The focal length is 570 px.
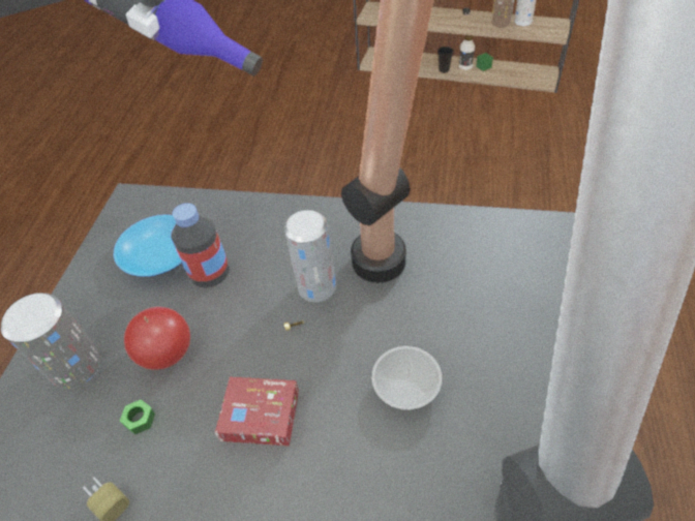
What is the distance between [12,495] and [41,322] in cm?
19.8

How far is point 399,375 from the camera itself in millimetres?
701

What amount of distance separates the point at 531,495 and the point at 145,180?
1.98 meters

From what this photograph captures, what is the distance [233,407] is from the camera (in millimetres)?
665

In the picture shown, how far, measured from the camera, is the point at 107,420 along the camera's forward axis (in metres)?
0.70

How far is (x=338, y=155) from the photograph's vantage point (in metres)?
2.17

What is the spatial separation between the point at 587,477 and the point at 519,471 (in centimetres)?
7.1

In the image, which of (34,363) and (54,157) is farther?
(54,157)

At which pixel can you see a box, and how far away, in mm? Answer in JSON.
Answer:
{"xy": [258, 411], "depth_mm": 659}

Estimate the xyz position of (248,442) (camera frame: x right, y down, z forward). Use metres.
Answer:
(-0.115, 0.213, 0.663)

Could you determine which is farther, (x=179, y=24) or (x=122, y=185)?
(x=122, y=185)

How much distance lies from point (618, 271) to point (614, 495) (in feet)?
0.87

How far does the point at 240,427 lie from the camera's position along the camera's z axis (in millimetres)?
649

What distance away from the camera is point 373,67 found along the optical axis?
54.7 centimetres

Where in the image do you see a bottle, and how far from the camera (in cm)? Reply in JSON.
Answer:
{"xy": [199, 247], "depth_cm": 75.5}

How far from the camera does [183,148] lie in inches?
89.28

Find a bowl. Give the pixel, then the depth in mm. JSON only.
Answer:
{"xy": [406, 377], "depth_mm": 698}

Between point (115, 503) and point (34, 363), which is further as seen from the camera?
point (34, 363)

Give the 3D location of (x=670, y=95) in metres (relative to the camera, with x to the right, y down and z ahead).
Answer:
(0.142, -0.072, 0.243)

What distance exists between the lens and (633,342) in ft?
1.11
